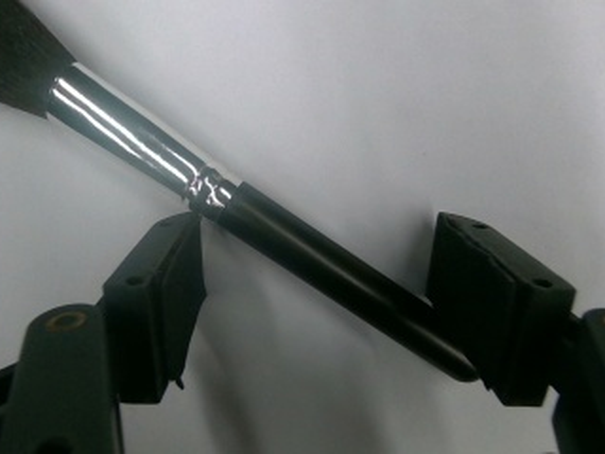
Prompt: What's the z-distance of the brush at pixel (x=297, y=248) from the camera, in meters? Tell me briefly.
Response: Looks like 0.088 m.

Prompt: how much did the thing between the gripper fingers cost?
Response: can't tell from a photo

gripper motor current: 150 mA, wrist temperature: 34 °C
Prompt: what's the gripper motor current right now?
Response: the gripper motor current is 150 mA.

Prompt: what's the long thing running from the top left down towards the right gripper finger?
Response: it's a brush with a shiny metal collar.

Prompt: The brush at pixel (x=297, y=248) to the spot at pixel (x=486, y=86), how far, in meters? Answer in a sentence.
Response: It comes to 0.062 m.

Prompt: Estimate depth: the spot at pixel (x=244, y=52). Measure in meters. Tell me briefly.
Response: Approximately 0.099 m.

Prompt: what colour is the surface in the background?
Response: it's a whitish grey.

